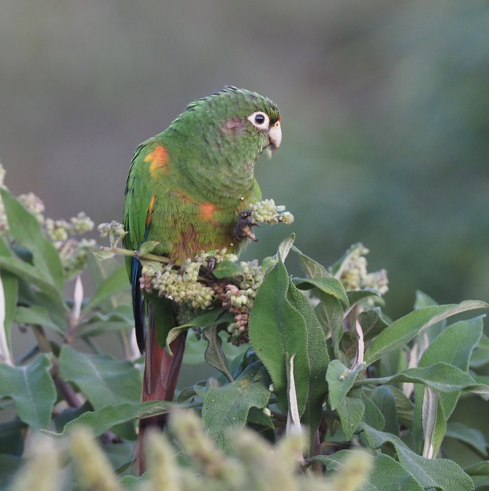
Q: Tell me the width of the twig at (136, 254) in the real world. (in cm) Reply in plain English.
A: 0.4 centimetres, roughly.
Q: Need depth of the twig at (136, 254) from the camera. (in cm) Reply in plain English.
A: 52.1 centimetres from the camera.
